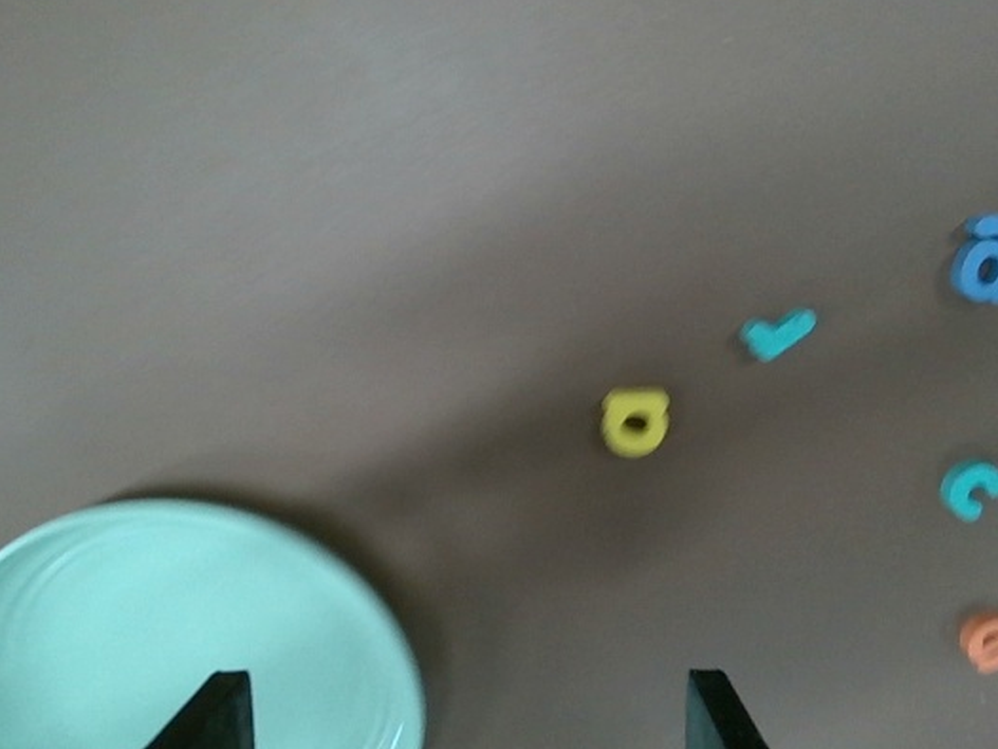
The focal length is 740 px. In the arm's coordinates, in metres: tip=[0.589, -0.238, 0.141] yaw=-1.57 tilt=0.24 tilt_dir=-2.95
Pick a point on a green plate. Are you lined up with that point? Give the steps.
Green plate: pixel (171, 675)
Where the gripper would land: (474, 449)
Offset right in the image ≈ -0.136 m
Offset up in the image ≈ -0.096 m
Image right, in the arm's axes = (cos(yaw), sin(yaw)) = (cos(-1.57), sin(-1.57)) = (0.001, -1.000)
Image up, in the arm's axes = (-sin(yaw), cos(yaw)) = (1.000, 0.001)
Move = offset right * image right + offset up * image up = -0.136 * (0.001, -1.000) + (-0.096) * (1.000, 0.001) = (-0.096, 0.136) m
New position = tip + move = (0.589, -0.238) + (-0.096, 0.136) = (0.493, -0.102) m
Length of the move = sqrt((-0.096)^2 + 0.136^2) = 0.166 m
Lined up (within 0.02 m)? 0.166 >= 0.02, so no
